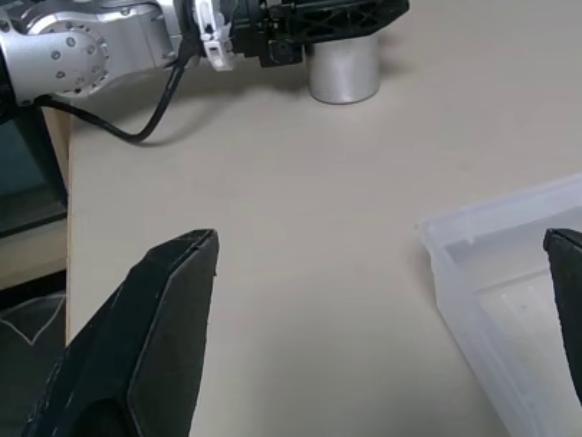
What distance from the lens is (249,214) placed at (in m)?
0.32

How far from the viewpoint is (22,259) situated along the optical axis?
4.239 ft

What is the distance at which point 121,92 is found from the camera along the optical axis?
47.6cm

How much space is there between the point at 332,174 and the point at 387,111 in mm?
81

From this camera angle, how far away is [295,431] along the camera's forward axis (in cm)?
21.0

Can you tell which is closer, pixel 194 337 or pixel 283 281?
pixel 194 337

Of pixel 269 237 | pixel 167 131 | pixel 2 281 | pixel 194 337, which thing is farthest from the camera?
pixel 2 281

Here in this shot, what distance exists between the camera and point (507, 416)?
0.19 meters

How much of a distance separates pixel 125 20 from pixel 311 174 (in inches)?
5.78

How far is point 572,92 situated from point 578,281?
31.1 centimetres

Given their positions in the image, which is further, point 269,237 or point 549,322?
point 269,237

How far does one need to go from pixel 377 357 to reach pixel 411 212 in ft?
0.32

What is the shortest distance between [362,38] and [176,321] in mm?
318

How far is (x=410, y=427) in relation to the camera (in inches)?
7.94

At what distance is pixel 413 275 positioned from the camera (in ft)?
0.86

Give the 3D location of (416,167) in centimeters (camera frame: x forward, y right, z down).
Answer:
(33.1, 7.4, -3.0)

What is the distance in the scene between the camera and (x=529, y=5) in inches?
19.93

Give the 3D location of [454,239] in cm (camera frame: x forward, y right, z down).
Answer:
(23.9, 7.1, 0.9)

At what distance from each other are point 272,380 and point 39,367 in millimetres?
1114

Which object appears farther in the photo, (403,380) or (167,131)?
(167,131)

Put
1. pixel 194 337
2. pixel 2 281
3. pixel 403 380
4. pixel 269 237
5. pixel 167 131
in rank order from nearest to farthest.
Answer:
pixel 194 337 < pixel 403 380 < pixel 269 237 < pixel 167 131 < pixel 2 281

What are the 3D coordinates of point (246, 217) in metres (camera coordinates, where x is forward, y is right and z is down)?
(0.322, -0.025, 0.000)

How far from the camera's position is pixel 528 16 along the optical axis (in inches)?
19.10
